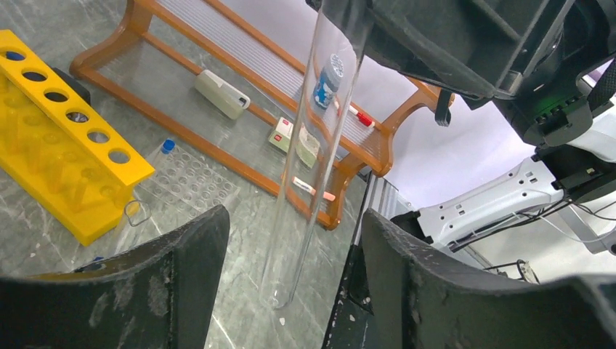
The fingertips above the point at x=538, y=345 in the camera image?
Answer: yes
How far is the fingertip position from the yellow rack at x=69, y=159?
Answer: 367 mm
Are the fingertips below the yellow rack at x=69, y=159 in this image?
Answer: yes
